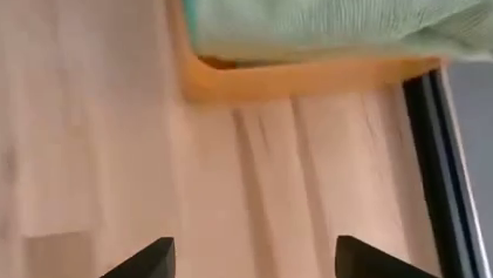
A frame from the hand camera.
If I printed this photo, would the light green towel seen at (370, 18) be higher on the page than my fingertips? yes
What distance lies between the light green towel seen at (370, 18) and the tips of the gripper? approx. 133 millimeters
